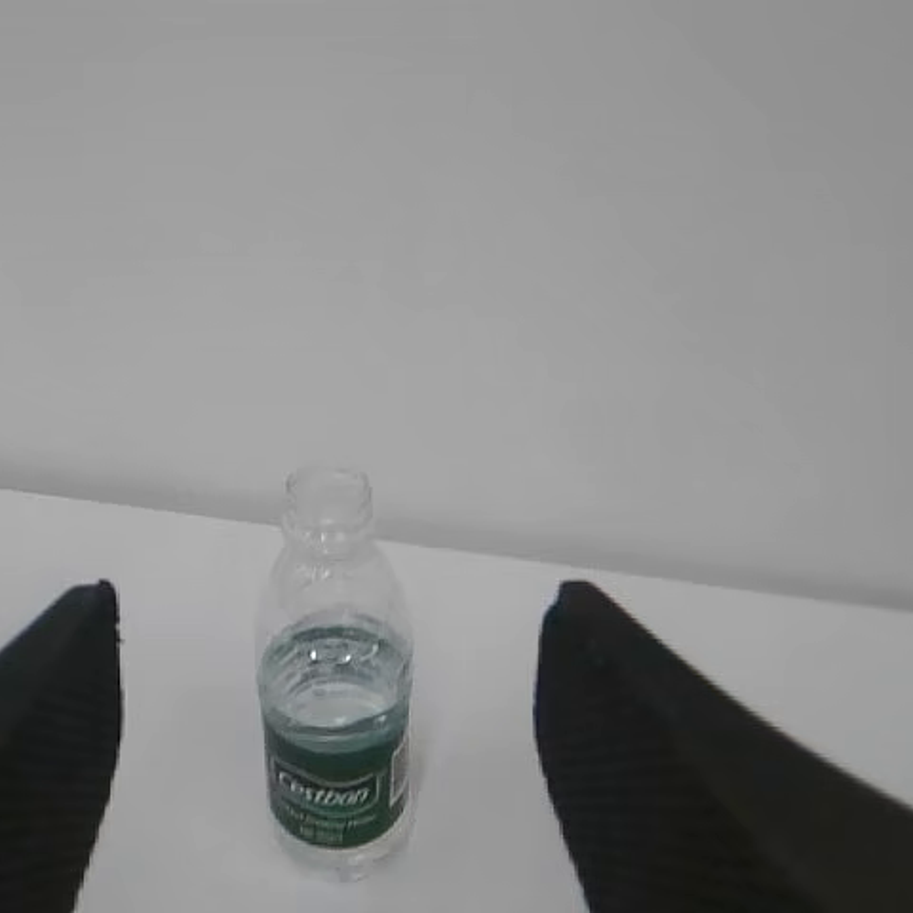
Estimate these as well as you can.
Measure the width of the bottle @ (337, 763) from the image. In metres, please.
~0.057 m.
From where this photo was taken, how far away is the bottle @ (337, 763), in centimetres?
~33.8 cm.
